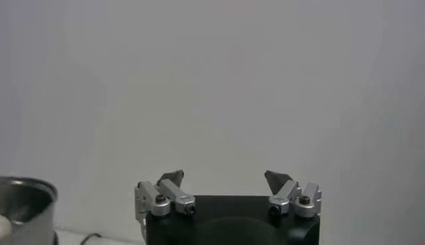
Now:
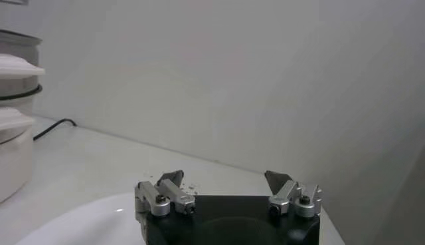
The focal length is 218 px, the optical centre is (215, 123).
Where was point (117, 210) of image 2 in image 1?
out of view
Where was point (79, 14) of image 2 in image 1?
[101, 126]
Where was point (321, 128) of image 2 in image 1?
[386, 216]
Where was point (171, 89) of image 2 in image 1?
[199, 189]
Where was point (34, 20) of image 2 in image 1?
[62, 137]
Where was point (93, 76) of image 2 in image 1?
[118, 184]
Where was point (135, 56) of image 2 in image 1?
[158, 158]
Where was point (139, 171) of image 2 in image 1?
out of view
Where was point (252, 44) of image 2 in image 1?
[280, 132]
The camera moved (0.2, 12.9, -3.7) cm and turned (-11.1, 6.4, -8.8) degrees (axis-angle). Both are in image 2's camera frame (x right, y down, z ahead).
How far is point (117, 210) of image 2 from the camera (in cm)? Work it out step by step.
Match in image 1: out of view, so can't triangulate
Depth ≈ 29.7 cm
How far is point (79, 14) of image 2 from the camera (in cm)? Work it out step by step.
Match in image 1: (101, 126)
Lens distortion: small
Corrected for the turn = (101, 126) rotated by (11.1, -6.4, 8.8) degrees = (69, 61)
Disparity in y = 61 - 14 = 47 px
Pixels from centre = 61 - 123 = -62 px
Depth = (focal length * move down - pixels from centre * move ahead) / disparity = (218 * 12.9 - (-62) * (-3.7)) / 47 = (2812.2 - 229.4) / 47 = 2582.8 / 47 = 55.0 cm
